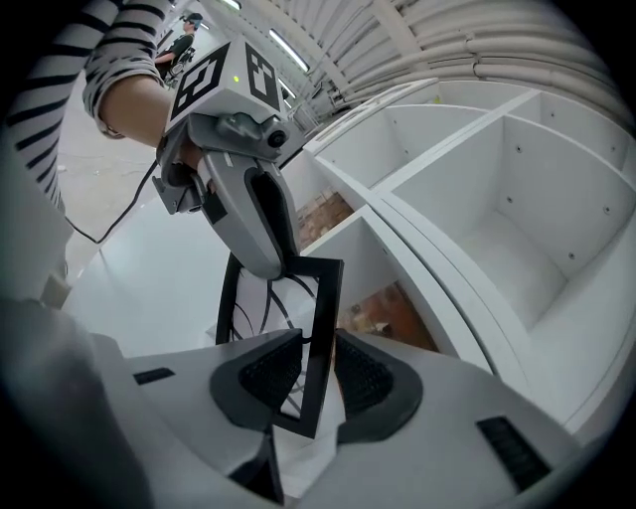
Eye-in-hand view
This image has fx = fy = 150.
- Which one's further back, the spot at pixel column 232, row 152 or the spot at pixel column 316, row 147?
- It's the spot at pixel column 316, row 147.
- Which one's further back, the spot at pixel column 237, row 288 or the spot at pixel column 448, row 295?
- It's the spot at pixel column 237, row 288.
- Which one's further back, the spot at pixel column 221, row 273 or the spot at pixel column 438, row 162?
- It's the spot at pixel column 221, row 273.
- Looking at this photo, what's the depth of the spot at pixel column 220, row 318?
- I'd say 132 mm.
